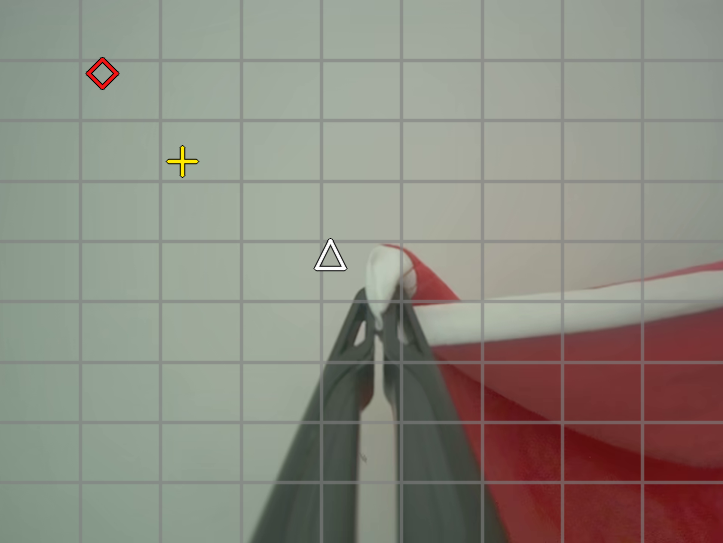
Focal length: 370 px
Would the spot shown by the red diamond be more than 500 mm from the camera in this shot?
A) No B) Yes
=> A)
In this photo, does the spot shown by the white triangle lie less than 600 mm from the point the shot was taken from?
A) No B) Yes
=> B)
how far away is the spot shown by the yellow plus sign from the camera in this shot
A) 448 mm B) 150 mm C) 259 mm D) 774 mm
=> C)
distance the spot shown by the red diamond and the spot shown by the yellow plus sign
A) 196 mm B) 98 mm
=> B)
